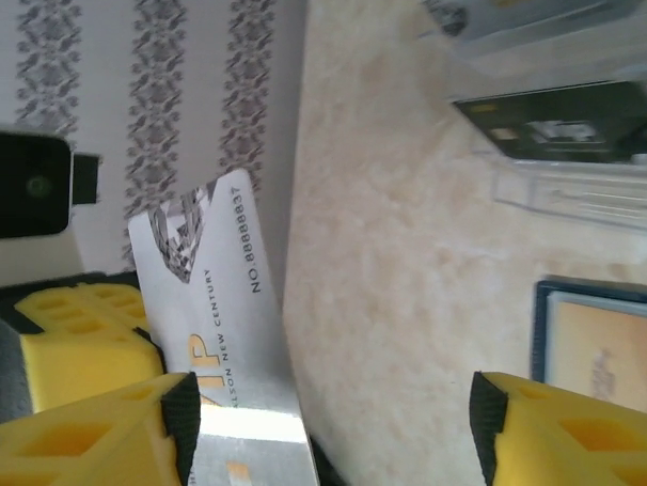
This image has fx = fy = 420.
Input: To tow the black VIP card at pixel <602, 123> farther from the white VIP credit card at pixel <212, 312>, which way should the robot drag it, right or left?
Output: right
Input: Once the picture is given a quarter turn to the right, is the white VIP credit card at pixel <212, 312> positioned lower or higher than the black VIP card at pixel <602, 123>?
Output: higher
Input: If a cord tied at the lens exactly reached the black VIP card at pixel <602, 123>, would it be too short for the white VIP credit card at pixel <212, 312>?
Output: no
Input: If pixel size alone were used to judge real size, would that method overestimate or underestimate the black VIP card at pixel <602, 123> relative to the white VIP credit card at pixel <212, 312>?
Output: underestimate
